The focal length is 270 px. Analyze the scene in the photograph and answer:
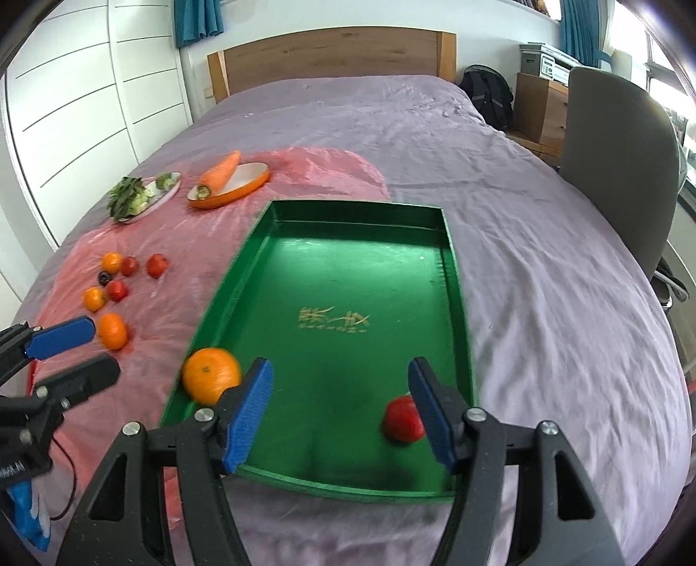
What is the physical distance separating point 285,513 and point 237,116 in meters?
1.352

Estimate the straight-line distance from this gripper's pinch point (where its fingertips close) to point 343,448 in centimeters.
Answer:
8.1

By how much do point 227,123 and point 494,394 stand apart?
1235 millimetres

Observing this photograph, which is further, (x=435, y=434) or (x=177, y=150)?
(x=177, y=150)

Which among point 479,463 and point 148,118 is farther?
point 148,118

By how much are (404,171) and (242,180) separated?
308 mm

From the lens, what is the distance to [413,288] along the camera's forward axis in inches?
10.05

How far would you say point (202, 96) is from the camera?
1.343 m

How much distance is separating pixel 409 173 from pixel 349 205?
194 mm

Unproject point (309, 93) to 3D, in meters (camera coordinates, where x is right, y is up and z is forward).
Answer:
(-0.140, 0.931, 1.002)

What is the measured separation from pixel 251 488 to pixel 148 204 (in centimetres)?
62.4

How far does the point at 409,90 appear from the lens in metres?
0.953

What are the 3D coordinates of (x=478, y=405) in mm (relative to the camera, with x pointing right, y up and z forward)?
(105, -86, 171)

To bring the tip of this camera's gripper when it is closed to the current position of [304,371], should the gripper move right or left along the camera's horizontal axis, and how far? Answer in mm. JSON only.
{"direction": "left", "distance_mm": 29}

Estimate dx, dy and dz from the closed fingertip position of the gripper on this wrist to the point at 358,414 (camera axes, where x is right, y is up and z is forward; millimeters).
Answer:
(12, -53, 52)

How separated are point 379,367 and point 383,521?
120mm

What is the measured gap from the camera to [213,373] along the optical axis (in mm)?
169

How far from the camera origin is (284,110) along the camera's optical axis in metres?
0.907

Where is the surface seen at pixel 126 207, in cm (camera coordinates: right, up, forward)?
(-46.2, 18.4, 42.1)

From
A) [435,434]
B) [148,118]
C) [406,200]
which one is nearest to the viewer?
[435,434]

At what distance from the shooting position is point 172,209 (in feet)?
1.438

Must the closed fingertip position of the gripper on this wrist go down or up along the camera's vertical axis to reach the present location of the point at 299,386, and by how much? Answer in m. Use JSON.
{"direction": "down", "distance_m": 0.037}

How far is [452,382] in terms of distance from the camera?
189mm

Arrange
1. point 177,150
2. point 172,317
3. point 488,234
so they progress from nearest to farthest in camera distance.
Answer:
point 172,317
point 488,234
point 177,150

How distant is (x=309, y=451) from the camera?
0.164 meters

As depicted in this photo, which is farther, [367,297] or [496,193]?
[496,193]

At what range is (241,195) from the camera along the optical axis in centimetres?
41.6
